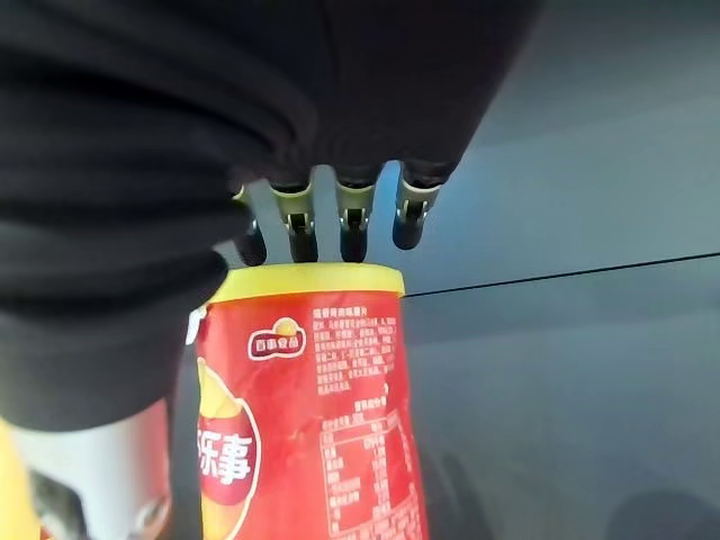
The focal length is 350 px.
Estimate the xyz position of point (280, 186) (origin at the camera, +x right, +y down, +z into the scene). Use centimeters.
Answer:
(-2.0, -3.3, 11.7)

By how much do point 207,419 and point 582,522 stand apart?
28.8cm

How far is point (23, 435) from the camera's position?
0.210ft

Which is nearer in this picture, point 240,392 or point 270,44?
point 270,44

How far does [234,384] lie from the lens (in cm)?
9.6

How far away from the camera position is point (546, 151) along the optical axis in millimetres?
277

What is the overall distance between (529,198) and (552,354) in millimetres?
122

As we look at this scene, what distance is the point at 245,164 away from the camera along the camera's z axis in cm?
7.0

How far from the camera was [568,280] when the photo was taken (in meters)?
0.265

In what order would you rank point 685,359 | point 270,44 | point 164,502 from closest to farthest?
point 270,44
point 164,502
point 685,359

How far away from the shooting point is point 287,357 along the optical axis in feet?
0.312

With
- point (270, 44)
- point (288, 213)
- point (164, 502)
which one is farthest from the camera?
point (288, 213)

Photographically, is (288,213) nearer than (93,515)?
No

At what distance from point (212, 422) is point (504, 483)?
25.9cm

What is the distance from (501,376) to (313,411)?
8.96 inches

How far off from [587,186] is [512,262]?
7.7 cm

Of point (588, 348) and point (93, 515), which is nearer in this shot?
point (93, 515)

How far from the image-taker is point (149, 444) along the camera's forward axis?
72mm

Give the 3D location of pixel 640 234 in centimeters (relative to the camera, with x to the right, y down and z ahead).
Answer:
(21.4, -3.7, 25.2)

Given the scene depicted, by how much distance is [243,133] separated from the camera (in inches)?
2.62

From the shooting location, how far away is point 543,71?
28.0 centimetres

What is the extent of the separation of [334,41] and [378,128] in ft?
0.102

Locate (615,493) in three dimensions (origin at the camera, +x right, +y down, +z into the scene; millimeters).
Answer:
(191, 144, 244)
